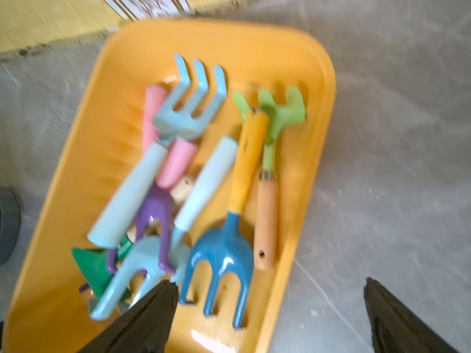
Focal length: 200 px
Operator: Exercise: find the lateral displacement from the fingertips to the pink handle @ (182, 150). In mm, please.
Robot: Left: 92mm
Operator: how far up or down should you move the gripper, in its own frame, to line up on the pink handle @ (182, 150) in mm?
Robot: Up: 15mm
Operator: Robot self-check: advance 190mm in gripper direction; still short of the pink handle @ (182, 150)? Reply YES or NO.
Robot: NO
Operator: left or right for the smooth cylindrical handle @ (106, 234)
Robot: Left
Operator: Is the gripper going to be short of the smooth cylindrical handle @ (106, 234) even after moving 200mm in the direction it points? Reply YES or NO.
Robot: NO
